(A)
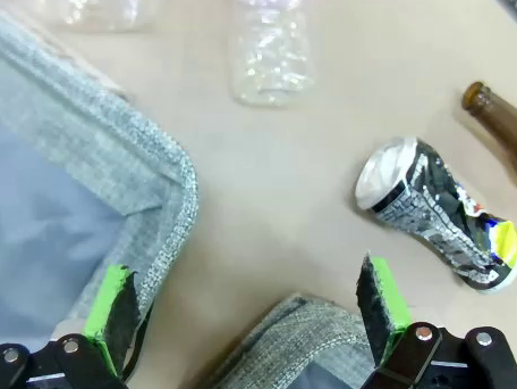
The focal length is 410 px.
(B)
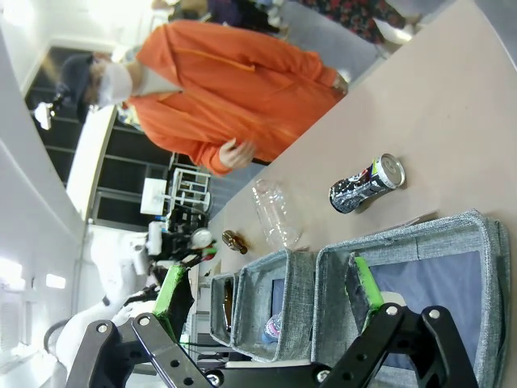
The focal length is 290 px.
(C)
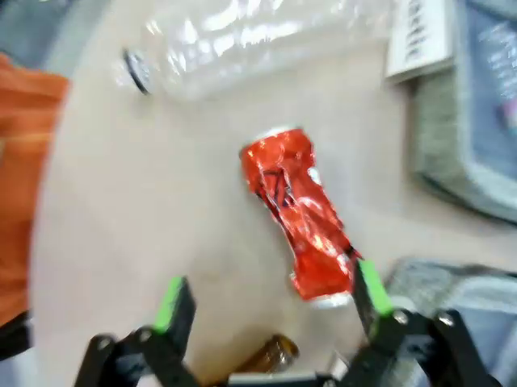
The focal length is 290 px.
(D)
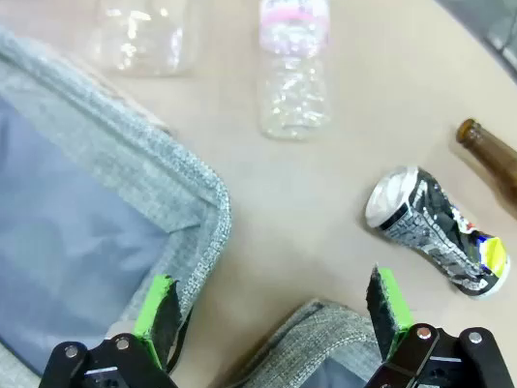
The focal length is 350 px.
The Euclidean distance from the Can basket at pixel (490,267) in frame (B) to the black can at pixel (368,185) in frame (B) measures 24 cm.
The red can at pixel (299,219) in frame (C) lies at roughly 19 cm from the camera.
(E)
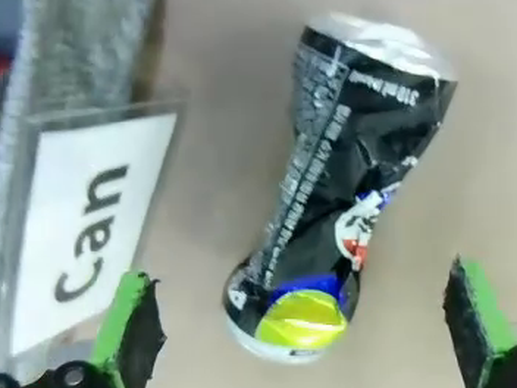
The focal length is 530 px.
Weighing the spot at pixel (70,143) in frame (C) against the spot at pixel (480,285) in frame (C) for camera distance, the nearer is the spot at pixel (480,285) in frame (C).
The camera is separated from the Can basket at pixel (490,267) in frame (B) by 20 cm.
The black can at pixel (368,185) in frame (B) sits 43 cm from the camera.
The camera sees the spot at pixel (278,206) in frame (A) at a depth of 27 cm.
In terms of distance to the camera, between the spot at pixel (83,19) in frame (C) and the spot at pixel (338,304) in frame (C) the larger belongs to the spot at pixel (83,19) in frame (C).
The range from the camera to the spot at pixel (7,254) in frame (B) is 215 cm.
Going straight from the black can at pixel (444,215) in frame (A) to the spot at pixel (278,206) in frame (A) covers 11 cm.
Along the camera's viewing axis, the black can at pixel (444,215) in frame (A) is 24 cm out.
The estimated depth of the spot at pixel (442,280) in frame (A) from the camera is 29 cm.
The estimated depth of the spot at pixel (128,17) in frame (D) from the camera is 27 cm.
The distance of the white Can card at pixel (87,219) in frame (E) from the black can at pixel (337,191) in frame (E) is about 10 cm.
